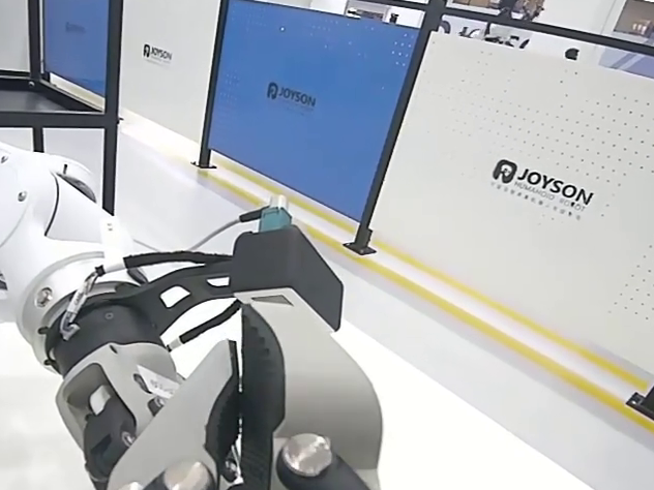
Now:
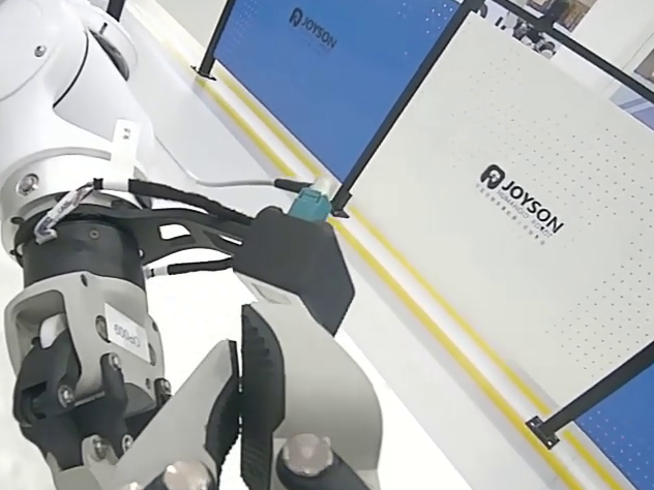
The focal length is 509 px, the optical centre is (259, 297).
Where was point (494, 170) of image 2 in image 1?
[504, 164]
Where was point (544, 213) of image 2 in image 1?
[570, 189]
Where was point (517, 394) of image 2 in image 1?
[608, 376]
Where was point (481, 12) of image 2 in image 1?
[443, 29]
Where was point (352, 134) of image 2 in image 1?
[356, 177]
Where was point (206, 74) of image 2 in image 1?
[206, 165]
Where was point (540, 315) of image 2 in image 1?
[603, 290]
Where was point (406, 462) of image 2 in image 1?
[503, 470]
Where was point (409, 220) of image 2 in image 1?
[438, 238]
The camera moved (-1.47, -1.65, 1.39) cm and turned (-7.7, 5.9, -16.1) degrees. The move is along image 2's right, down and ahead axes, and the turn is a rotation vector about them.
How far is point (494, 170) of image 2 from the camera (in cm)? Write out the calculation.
Same point in image 1: (504, 164)
Lens distortion: small
Corrected for the turn = (504, 164) rotated by (7.7, -5.9, 16.1) degrees = (486, 164)
Disparity in x = 486 − 494 = -8 px, too small to triangulate
Depth ≈ 152.5 cm
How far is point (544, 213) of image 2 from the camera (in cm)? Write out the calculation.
Same point in image 1: (570, 189)
Lens distortion: too large to triangulate
Depth ≈ 147.4 cm
